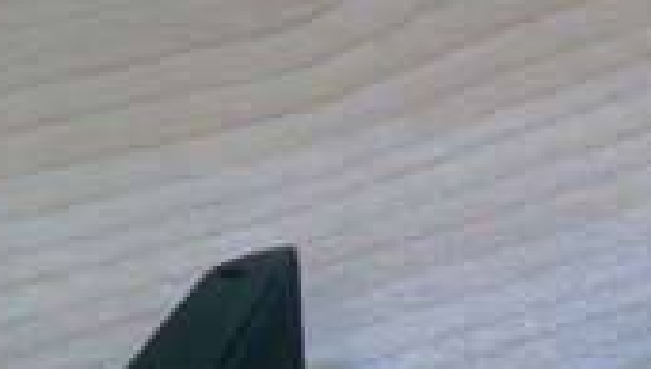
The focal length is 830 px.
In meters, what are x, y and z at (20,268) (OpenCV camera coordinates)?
(-0.043, 0.012, 0.124)

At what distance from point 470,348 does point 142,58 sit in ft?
0.25

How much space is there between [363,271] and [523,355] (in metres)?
0.03

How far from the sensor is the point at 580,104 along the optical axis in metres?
0.13

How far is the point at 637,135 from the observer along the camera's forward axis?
4.94 inches

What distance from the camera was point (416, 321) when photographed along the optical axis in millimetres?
111

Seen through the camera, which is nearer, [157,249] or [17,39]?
[157,249]

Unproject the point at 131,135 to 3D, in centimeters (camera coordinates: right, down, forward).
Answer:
(-3.0, -0.7, 13.6)

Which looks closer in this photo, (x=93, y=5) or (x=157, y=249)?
(x=157, y=249)

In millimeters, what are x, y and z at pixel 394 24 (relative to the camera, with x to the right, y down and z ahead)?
(12, -27, 145)

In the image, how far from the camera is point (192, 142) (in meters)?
0.13

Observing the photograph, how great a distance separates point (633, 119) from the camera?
0.418 feet

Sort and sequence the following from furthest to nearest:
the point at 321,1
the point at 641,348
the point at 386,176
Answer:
the point at 321,1 → the point at 386,176 → the point at 641,348

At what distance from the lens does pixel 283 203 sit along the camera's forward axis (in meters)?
0.13

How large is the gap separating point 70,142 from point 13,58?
2.2 cm

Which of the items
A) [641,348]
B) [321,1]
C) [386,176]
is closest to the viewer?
[641,348]

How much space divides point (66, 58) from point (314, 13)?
4.2 cm

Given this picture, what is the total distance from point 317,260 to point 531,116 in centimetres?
4.2

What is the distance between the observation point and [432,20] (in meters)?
0.14

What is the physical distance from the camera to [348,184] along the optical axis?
0.13m

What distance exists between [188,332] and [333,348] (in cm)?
3.7

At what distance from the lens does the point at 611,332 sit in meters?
0.11
